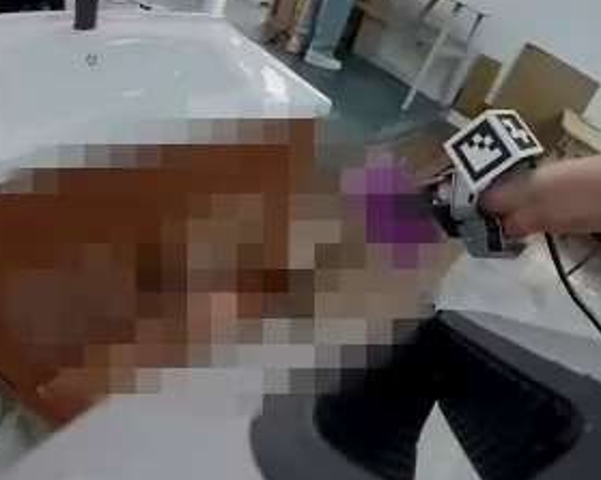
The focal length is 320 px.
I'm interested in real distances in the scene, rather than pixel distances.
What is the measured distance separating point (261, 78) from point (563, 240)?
2312mm

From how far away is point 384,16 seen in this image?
86.78 inches

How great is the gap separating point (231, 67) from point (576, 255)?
7.696 ft

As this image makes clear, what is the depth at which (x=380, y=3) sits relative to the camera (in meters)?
2.186

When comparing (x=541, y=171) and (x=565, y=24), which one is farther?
(x=565, y=24)

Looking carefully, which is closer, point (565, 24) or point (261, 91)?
point (261, 91)

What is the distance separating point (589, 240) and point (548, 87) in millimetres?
1277

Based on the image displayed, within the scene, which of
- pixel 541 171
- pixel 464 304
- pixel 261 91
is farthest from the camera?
pixel 464 304

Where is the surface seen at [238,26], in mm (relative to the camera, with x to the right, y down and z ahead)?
(-585, -1560, 2257)

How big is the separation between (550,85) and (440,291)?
70.54 inches

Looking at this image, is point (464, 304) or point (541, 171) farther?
point (464, 304)

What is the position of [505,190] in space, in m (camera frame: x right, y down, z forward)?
(0.208, -0.044, 0.289)

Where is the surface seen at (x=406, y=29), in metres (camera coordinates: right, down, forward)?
(0.741, -1.676, 2.141)

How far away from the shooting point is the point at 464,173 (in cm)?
30.4

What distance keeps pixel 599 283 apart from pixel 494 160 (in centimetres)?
218.1

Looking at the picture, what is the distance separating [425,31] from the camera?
200.8 centimetres

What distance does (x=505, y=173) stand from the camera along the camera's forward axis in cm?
28.6

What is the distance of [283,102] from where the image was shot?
1.700 ft

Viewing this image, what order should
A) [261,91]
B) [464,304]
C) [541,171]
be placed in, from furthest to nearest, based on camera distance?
1. [464,304]
2. [261,91]
3. [541,171]

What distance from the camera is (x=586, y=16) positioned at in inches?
49.74

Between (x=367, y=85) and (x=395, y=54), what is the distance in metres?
0.578

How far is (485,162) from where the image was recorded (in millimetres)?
286

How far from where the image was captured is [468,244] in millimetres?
349
